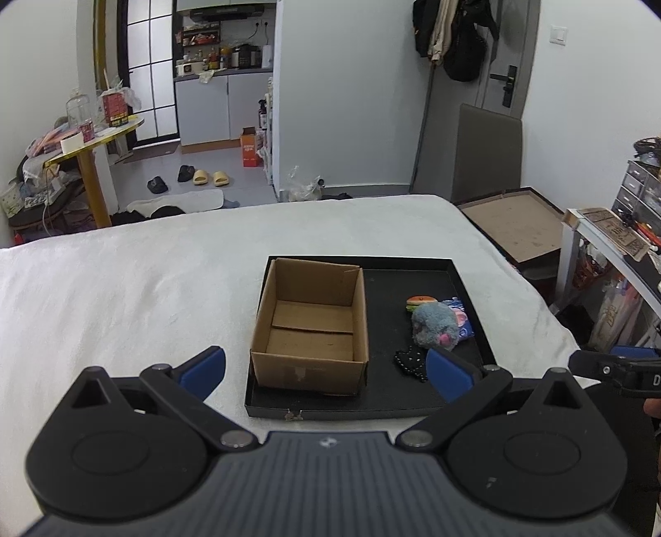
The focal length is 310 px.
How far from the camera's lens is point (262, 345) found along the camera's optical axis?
41.9 centimetres

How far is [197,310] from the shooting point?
0.527 m

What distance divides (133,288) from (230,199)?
1287 millimetres

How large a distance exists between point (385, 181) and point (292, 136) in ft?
2.176

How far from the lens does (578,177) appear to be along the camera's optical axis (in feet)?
2.465

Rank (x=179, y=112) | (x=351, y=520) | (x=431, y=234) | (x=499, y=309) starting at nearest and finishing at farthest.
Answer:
(x=351, y=520)
(x=499, y=309)
(x=431, y=234)
(x=179, y=112)

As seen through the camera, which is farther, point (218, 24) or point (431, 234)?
point (218, 24)

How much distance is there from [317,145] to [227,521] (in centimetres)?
173.5

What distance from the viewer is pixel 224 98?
216.0cm

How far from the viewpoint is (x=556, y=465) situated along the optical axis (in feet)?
0.133

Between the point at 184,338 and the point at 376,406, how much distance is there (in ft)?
1.081

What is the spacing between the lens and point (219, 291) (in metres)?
0.570

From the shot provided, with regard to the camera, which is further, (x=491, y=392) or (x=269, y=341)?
(x=269, y=341)

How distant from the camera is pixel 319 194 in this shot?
1.657m

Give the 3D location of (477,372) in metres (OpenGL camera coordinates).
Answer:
(0.052, -0.033, -0.093)

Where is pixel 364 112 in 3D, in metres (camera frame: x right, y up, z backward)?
(0.211, 0.904, -1.530)

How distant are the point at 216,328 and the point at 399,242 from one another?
1.514ft

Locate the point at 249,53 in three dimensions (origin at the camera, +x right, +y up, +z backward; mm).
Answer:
(-670, 1929, -2114)

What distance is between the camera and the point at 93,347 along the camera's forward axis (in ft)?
1.416

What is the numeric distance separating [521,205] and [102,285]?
124.8 cm

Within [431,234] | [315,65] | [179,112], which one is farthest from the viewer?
[179,112]

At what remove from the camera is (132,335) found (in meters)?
0.467
